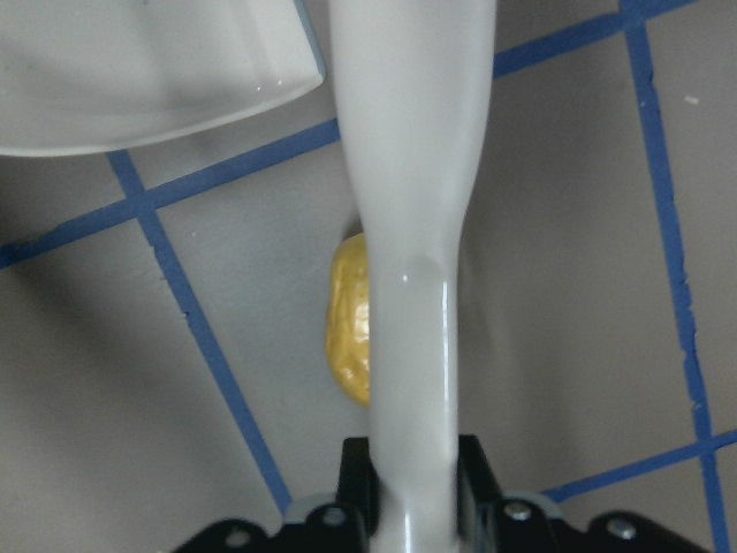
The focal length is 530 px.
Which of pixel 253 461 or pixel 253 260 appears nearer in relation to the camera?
pixel 253 260

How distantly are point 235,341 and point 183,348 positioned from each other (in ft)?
0.09

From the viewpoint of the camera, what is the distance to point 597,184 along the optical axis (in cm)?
25.8

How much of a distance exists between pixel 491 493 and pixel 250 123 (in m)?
0.19

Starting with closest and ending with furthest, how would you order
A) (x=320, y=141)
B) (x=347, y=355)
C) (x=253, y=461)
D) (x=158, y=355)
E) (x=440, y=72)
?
(x=440, y=72) < (x=347, y=355) < (x=320, y=141) < (x=158, y=355) < (x=253, y=461)

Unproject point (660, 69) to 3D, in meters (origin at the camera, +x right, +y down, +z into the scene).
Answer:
(0.131, -0.093, 0.244)

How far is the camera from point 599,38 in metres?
0.24

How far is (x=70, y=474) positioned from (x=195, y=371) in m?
0.10

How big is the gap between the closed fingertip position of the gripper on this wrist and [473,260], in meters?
0.13

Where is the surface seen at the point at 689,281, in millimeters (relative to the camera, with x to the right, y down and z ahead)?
(163, 5, 275)

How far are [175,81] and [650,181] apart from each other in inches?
8.92

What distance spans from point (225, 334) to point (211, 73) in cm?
12.5

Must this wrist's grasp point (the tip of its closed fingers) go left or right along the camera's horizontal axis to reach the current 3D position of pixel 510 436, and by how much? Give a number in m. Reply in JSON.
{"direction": "right", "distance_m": 0.065}

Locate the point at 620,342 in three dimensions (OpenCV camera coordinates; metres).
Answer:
(0.130, 0.037, 0.283)

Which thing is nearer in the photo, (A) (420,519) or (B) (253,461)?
(A) (420,519)

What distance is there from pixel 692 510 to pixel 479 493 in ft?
0.89

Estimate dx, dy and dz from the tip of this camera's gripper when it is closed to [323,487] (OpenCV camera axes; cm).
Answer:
(-4.0, 6.2, 14.1)

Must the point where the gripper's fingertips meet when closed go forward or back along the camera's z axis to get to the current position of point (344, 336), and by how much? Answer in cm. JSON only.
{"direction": "forward", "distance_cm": 6.4}

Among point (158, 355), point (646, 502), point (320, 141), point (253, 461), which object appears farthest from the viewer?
point (646, 502)

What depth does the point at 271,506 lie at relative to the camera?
0.30 metres

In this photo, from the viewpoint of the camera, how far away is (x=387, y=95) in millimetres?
121

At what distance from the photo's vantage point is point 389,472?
0.13m

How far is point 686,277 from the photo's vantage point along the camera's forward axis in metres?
0.28

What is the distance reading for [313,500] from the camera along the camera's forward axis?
12.1 centimetres

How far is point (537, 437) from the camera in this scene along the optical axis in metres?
0.30

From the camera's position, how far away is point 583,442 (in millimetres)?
301
